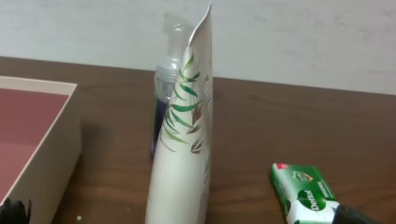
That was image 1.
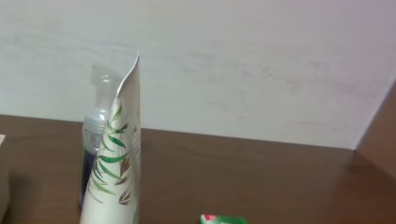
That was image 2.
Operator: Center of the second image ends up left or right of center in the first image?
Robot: Right
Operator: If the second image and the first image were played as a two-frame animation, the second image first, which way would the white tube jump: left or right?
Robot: Right
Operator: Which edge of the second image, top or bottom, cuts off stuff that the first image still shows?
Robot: Bottom
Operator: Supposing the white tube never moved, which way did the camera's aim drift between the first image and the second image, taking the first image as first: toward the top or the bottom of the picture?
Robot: The top
